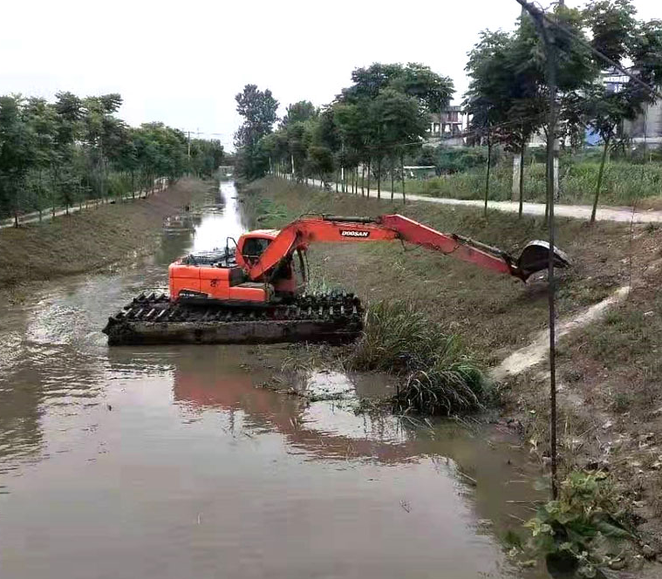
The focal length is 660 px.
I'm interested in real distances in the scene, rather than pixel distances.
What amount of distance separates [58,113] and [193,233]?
10.9 meters

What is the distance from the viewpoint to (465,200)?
88.0 feet

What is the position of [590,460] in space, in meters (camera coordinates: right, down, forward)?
(2.92, 1.93, 7.46)

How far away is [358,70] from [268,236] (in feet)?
50.2

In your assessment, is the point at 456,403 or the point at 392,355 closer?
the point at 456,403

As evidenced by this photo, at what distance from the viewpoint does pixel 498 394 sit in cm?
996

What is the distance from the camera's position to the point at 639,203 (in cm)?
1681

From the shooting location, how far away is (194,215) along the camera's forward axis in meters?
51.9

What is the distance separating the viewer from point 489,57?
1443 cm

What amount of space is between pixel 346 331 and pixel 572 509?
26.7ft

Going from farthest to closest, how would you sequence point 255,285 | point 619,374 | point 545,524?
1. point 255,285
2. point 619,374
3. point 545,524

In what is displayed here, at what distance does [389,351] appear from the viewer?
11564mm

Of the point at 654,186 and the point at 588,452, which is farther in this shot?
the point at 654,186

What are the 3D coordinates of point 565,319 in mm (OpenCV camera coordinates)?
(3915, 503, 11056)

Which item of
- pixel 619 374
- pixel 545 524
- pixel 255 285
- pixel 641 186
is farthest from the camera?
pixel 641 186

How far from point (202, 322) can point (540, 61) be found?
8.47 meters

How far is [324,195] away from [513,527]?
3614 centimetres

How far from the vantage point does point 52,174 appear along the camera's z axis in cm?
2857

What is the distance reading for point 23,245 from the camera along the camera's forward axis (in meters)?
22.9

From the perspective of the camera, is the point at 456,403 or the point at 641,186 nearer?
the point at 456,403

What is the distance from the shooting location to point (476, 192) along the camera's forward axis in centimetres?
2795

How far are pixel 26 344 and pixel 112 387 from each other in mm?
3948

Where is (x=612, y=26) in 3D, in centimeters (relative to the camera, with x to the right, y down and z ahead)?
(547, -510, 1291)
